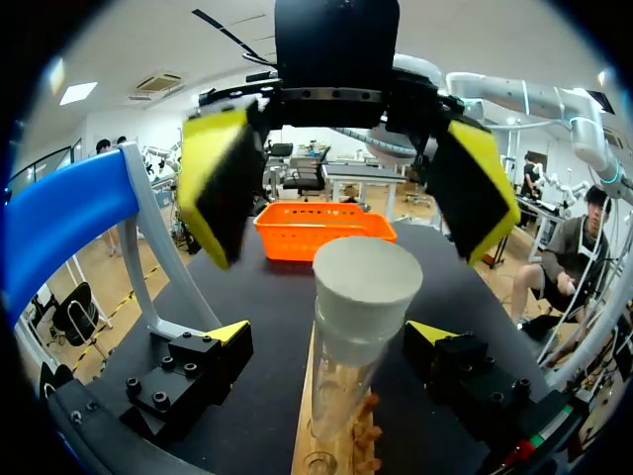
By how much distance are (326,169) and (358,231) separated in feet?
5.303

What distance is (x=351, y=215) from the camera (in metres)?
0.535

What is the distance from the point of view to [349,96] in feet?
0.298

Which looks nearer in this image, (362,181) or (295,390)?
(295,390)

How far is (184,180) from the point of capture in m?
0.061

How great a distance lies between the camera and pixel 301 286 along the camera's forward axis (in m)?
0.377

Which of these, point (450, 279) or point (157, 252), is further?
point (450, 279)

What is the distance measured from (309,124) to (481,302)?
427mm

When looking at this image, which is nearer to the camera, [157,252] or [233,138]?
[233,138]

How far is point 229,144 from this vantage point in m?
0.065

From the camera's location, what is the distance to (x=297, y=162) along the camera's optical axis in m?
3.579

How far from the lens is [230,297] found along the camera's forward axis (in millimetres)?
340

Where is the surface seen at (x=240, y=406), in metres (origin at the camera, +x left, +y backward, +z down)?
(0.098, -0.175, 0.182)

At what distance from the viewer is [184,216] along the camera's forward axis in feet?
0.200

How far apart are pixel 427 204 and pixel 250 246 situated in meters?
4.061

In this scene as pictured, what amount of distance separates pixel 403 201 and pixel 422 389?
13.270 feet

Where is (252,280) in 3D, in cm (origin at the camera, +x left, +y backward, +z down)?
(14.2, -38.6, 6.4)

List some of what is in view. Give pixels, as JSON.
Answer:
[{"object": "clear test tube", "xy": [341, 380]}, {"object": "pale stopper", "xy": [366, 287]}]
